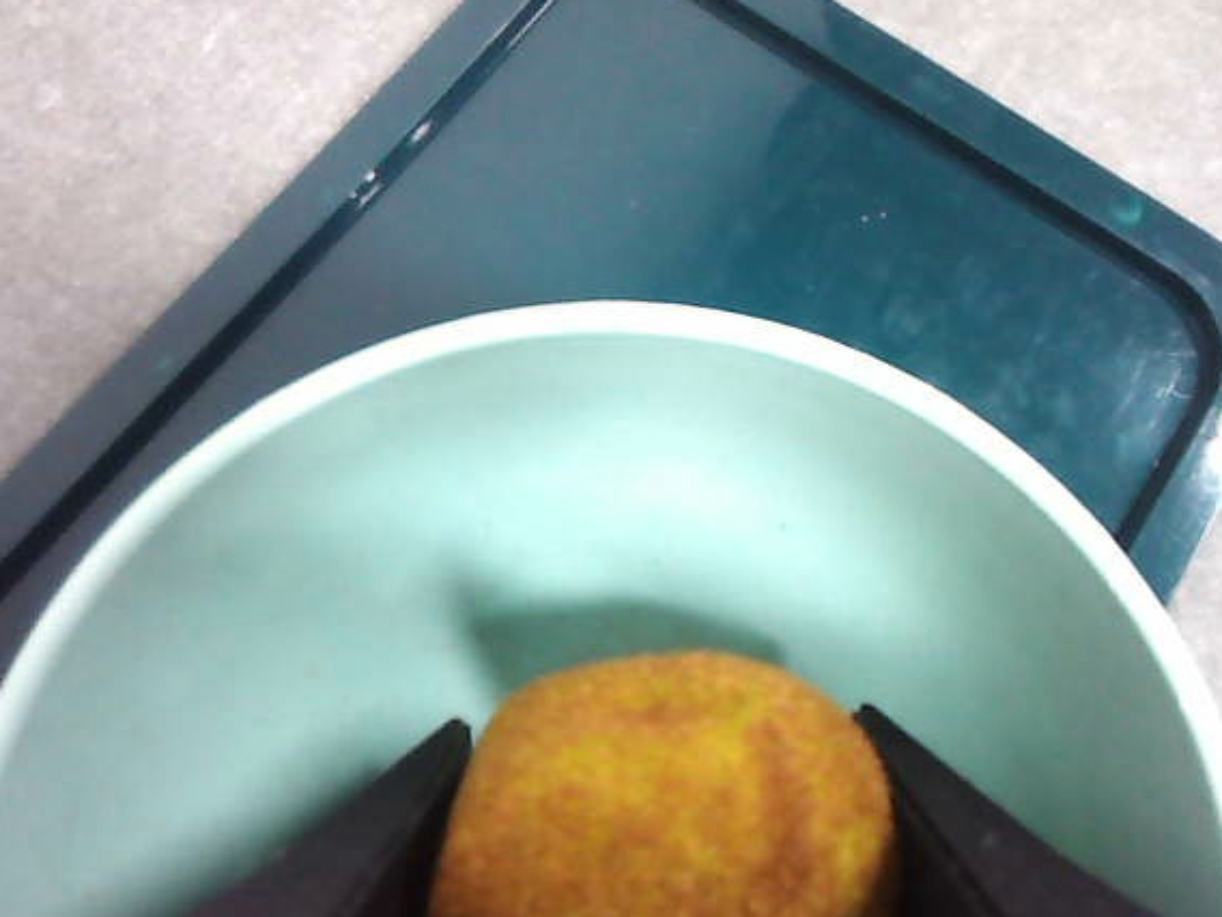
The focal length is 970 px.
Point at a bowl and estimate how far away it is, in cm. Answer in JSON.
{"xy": [491, 500], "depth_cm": 13.3}
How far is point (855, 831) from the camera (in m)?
0.097
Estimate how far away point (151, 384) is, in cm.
16.4
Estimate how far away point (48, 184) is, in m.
0.177
